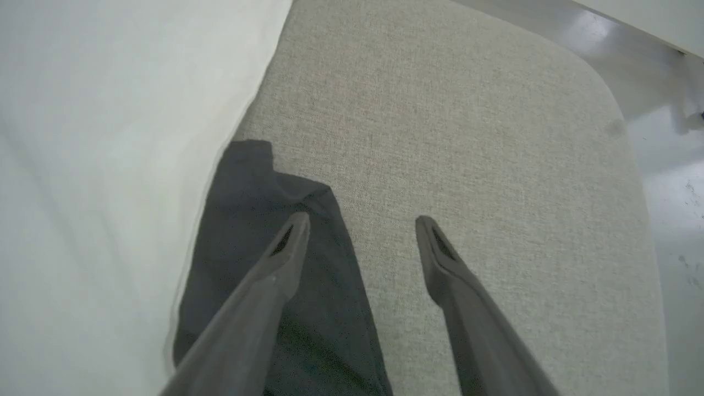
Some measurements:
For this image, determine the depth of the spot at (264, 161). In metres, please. 0.137
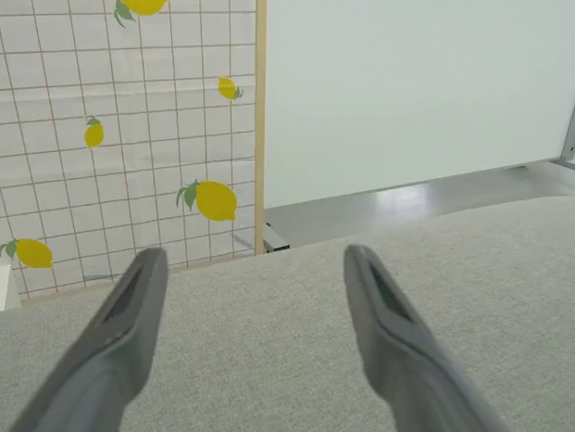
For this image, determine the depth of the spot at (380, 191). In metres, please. 1.347
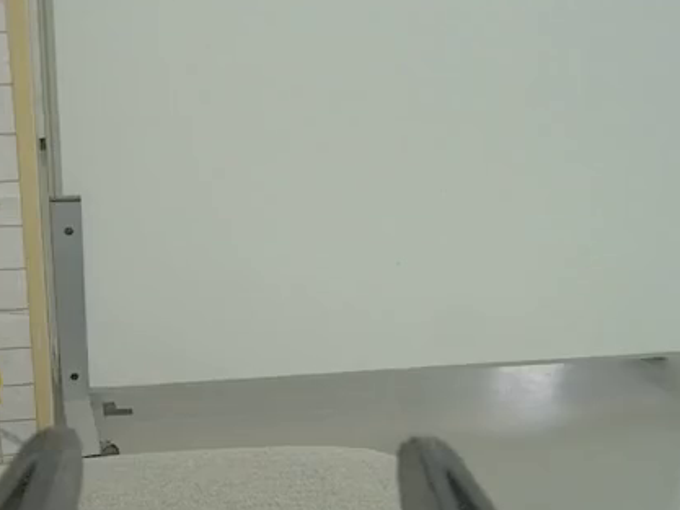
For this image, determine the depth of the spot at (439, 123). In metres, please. 1.215
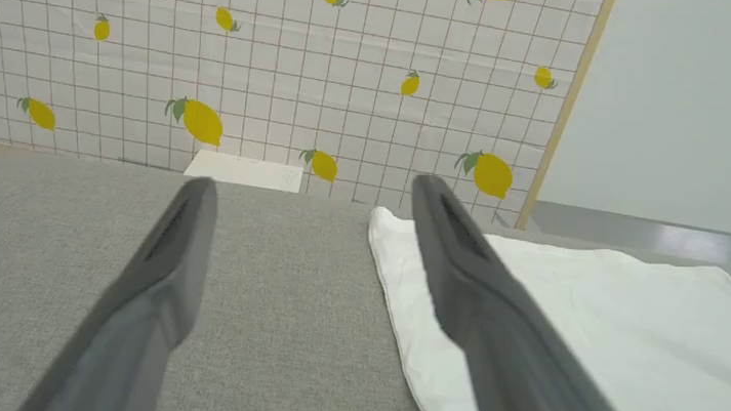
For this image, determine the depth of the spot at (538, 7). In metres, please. 0.890
